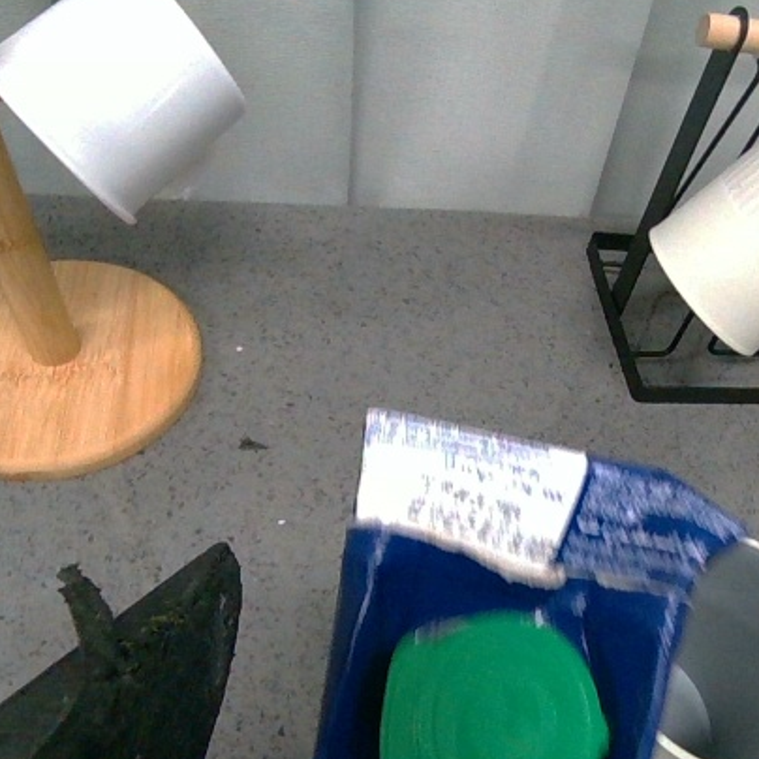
what's the forward distance to the small plain white cup located at 109,79 from the fingertips along the gripper's axis
Measure in inches. A rough figure will do. Format: JSON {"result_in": 8}
From the wrist camera view, is the wooden mug tree located at 15,331 on the gripper's left side? Format: JSON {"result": true}
Estimate the sideways and vertical offset of the small plain white cup located at 109,79 from the gripper's line of sight. Measure in inches. A rough figure will do. Format: JSON Positive means right and up. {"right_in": -5, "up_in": 2}
If we only count the gripper's forward direction, how far is the wooden mug tree located at 15,331 from the fingertips (inches)? A rough figure will do. Format: JSON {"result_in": 10}
